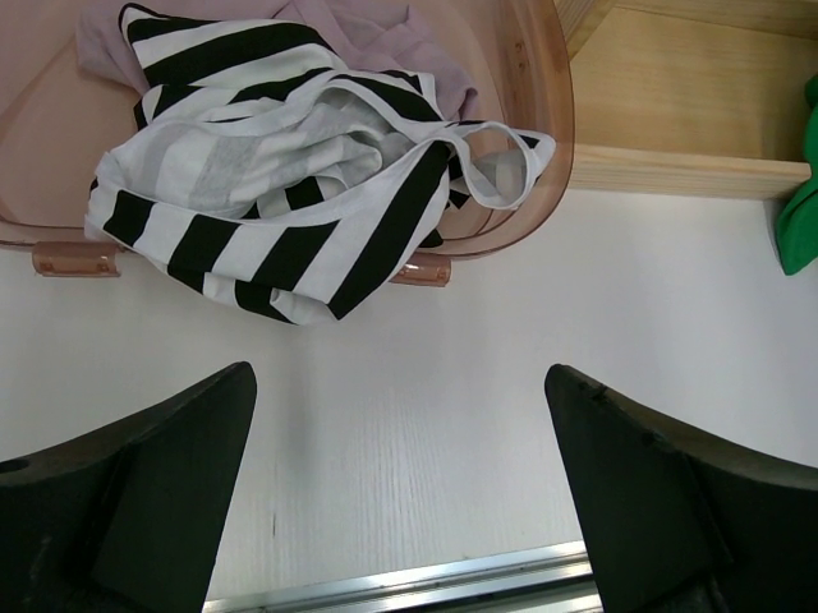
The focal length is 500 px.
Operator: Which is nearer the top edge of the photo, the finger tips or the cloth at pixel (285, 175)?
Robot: the cloth at pixel (285, 175)
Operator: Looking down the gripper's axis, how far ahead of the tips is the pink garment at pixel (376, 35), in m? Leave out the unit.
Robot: 0.364
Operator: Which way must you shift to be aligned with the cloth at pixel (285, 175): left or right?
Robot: left
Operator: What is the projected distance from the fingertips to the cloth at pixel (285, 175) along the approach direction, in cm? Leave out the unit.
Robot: 14.4
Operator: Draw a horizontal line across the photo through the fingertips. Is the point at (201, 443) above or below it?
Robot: below
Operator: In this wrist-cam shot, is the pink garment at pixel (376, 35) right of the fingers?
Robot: no
